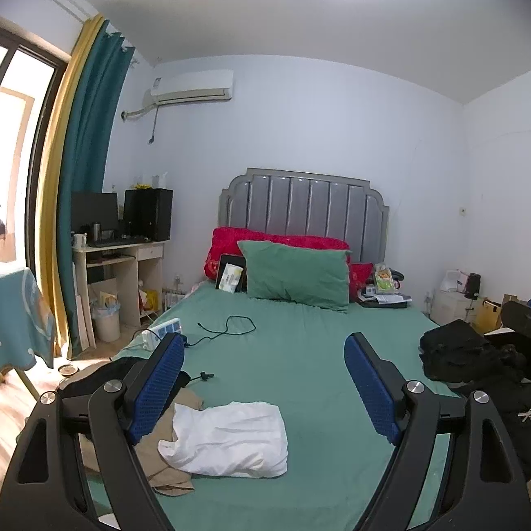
1. If claim one is that the white garment at (236,439) is narrower than the green pillow at (313,277) and claim two is that the white garment at (236,439) is wider than the green pillow at (313,277), which is mistaken, claim one or claim two?
A) claim one B) claim two
B
2. If you resized a life-size image of the green pillow at (313,277) to match the actual dimensions of the white garment at (236,439), would you be shrinking it?
A) no B) yes
B
